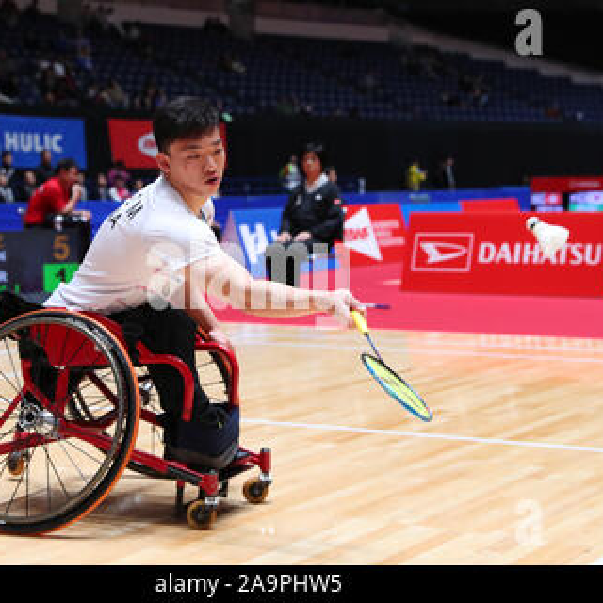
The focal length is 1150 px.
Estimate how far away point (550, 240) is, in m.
5.184
